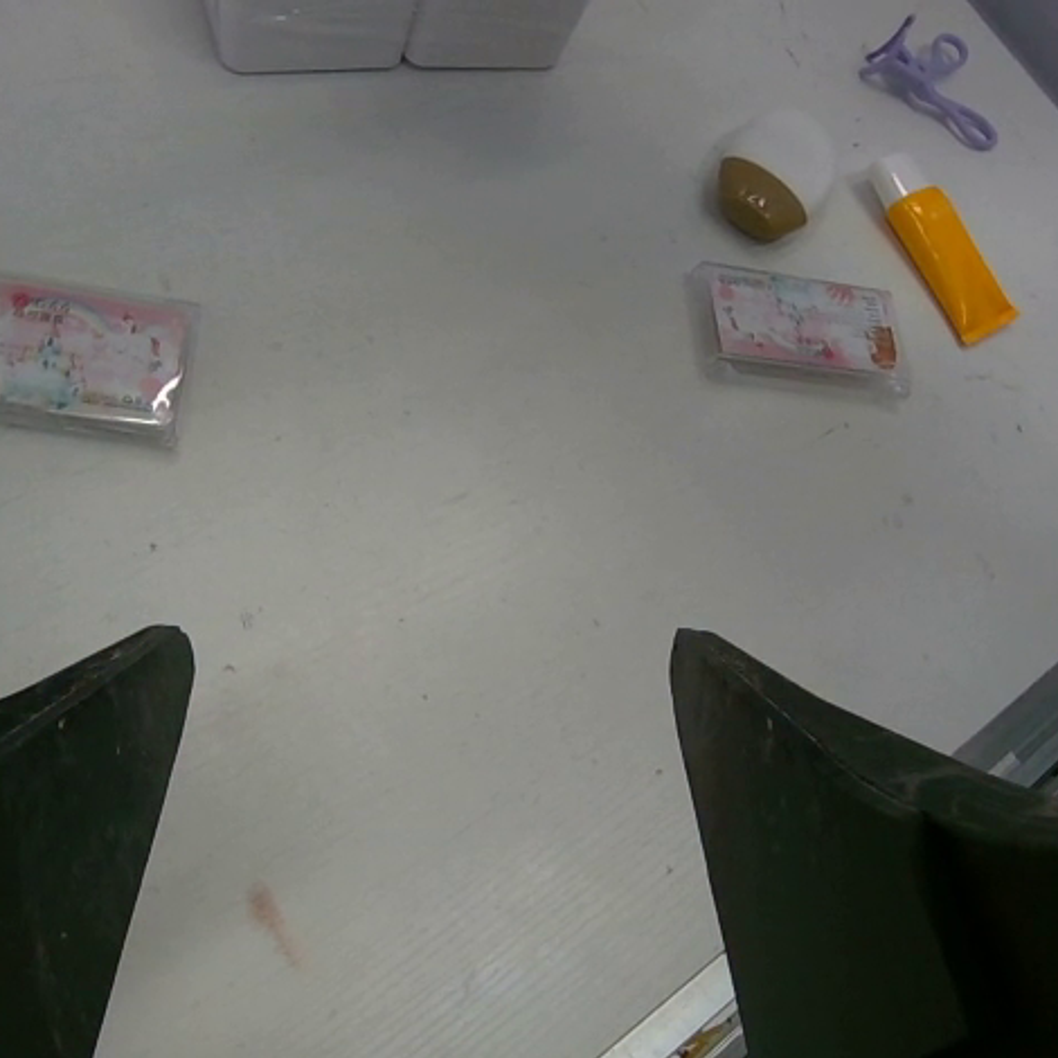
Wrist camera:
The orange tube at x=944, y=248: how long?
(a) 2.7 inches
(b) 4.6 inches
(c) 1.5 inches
b
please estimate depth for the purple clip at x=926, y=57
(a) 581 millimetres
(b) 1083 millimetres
a
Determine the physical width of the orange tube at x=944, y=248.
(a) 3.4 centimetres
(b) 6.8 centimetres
a
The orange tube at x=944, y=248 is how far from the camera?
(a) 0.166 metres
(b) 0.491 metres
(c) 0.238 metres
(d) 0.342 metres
b
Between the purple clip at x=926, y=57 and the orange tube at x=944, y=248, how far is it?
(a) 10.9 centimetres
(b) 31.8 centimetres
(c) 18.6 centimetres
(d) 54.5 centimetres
c
